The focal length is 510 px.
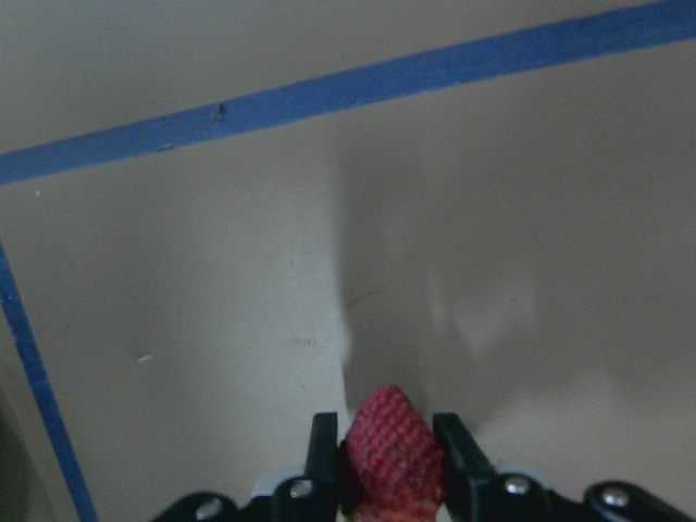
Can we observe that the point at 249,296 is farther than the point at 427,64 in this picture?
Yes

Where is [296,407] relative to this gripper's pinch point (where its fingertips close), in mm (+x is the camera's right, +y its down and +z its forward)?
(-30, -10, 7)

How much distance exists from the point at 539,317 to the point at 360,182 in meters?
0.06

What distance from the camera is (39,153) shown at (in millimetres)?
164

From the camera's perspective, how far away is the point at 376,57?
0.436 ft

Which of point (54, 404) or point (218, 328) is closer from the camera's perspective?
point (218, 328)

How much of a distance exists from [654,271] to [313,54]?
0.350 feet

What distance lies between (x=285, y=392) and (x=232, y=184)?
0.07m

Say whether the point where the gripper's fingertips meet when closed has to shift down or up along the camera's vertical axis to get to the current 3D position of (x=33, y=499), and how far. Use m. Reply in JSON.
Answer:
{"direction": "down", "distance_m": 0.041}

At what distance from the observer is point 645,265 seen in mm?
132

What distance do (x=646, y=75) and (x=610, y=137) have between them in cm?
1.6

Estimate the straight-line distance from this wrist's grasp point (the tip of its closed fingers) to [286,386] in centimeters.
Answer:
3.7

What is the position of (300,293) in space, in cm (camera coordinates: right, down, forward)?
(-1.5, 0.9, 15.6)

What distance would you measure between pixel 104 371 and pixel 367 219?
0.11 meters

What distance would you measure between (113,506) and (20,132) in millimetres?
145

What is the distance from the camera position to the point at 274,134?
14.4cm

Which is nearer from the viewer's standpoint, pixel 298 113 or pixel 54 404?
pixel 298 113

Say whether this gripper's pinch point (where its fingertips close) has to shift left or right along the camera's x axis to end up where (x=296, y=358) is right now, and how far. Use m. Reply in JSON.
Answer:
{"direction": "left", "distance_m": 0.029}

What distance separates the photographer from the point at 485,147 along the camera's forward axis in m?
0.13

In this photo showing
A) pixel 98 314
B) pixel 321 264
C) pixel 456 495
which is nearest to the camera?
pixel 456 495

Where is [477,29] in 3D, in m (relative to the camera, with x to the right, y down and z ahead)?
(0.032, -0.058, 0.126)

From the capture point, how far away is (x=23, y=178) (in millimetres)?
168

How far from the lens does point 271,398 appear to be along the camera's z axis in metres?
0.17

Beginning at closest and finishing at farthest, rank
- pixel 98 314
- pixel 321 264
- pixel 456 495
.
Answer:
pixel 456 495, pixel 321 264, pixel 98 314

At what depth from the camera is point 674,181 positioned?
125 millimetres

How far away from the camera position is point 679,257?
0.425 feet

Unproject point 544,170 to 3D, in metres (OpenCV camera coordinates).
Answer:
(0.051, -0.024, 0.131)
